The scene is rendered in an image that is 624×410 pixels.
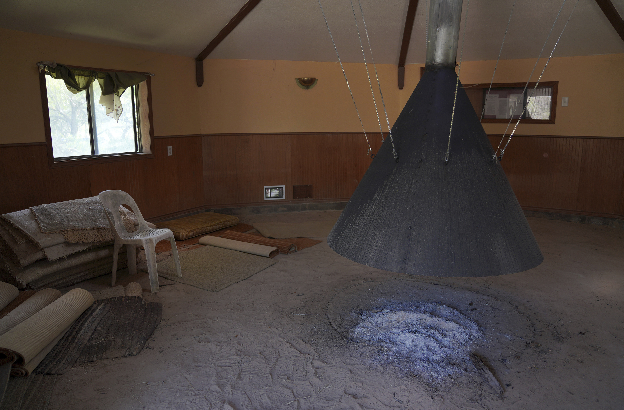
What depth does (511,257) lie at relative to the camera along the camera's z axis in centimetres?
214

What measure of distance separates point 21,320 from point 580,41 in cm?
634

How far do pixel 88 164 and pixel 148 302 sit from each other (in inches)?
86.1

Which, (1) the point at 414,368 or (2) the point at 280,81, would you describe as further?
(2) the point at 280,81

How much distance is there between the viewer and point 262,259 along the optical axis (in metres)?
4.43

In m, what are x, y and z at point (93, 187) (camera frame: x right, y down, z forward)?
(-2.47, -0.20, 4.75)

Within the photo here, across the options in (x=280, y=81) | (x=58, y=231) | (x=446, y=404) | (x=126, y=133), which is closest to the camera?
(x=446, y=404)

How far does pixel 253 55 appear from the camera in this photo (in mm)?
5973

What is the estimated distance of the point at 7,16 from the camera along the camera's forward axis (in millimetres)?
3693

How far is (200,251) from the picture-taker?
4.69 metres

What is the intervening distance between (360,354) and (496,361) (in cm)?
81

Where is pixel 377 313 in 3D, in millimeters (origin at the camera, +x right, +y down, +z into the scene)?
(490, 807, 3133)

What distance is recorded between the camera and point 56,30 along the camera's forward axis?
4.16 m

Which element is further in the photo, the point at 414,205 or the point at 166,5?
the point at 166,5

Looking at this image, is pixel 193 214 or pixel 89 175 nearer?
pixel 89 175

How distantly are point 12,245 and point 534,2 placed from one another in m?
5.53

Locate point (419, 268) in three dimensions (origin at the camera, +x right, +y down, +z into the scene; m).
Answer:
(0.54, 0.32, 2.09)

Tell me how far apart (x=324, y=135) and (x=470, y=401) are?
4803 mm

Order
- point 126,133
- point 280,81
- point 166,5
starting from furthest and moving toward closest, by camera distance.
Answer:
1. point 280,81
2. point 126,133
3. point 166,5

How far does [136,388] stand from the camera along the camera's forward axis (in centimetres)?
231

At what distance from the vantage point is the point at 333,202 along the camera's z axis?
6688 millimetres

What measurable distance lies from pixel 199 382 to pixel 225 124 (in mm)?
4403

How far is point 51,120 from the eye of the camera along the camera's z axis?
437 centimetres
